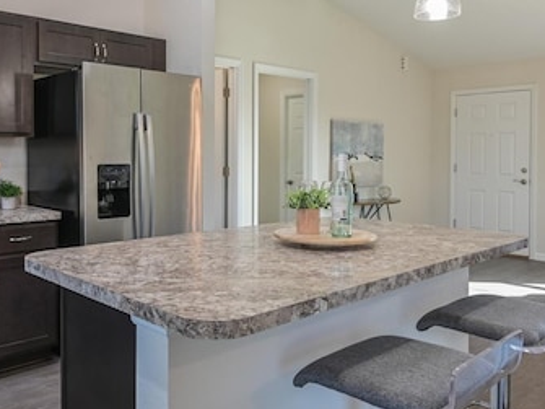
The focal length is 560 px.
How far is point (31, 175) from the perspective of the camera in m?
3.45

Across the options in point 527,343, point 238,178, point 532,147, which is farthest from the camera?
point 532,147

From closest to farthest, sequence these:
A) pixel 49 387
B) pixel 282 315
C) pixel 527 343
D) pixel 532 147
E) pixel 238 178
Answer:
pixel 282 315, pixel 527 343, pixel 49 387, pixel 238 178, pixel 532 147

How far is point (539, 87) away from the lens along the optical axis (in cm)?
664

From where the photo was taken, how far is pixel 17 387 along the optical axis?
2859 millimetres

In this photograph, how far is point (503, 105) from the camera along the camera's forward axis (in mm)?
6932

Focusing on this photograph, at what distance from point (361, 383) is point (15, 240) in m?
2.25

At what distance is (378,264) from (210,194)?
229 centimetres

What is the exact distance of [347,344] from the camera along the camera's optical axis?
1.89 meters

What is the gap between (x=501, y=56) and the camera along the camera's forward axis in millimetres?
6714

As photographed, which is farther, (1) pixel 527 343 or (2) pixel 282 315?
(1) pixel 527 343

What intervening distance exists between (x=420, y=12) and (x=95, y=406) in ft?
7.33

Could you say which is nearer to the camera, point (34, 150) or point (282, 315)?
point (282, 315)

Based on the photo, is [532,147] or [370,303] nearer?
[370,303]

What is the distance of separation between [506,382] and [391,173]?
5.15 m

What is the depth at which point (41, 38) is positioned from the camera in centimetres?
320

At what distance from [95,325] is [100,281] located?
0.35 metres

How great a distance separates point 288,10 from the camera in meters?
5.41

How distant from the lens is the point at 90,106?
302 cm

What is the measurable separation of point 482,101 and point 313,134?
256 cm

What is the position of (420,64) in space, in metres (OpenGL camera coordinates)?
(1.87, 1.81, -7.29)

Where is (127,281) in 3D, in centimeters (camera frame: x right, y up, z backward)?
(-35, -18, -133)

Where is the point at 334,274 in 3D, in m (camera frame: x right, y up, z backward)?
(0.15, -0.18, -1.49)
